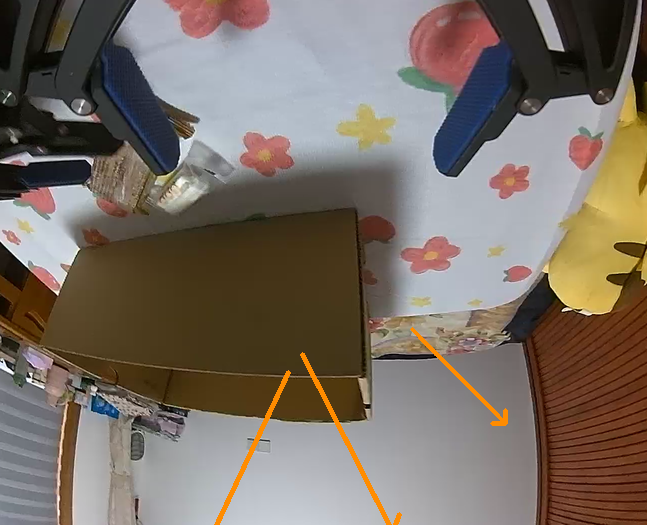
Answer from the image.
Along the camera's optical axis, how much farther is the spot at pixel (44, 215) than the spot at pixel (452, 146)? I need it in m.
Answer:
0.128 metres.
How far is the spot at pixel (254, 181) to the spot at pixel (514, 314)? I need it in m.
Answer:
0.952 metres.
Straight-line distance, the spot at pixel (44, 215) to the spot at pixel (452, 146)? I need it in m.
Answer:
0.359 metres.
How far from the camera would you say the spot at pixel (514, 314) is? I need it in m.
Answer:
0.849 metres.
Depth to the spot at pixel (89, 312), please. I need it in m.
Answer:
0.207 metres.
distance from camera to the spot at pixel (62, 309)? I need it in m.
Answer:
0.217 metres.
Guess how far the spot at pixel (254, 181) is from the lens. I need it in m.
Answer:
0.205 metres.
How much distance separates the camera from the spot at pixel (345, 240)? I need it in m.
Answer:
0.207 metres.
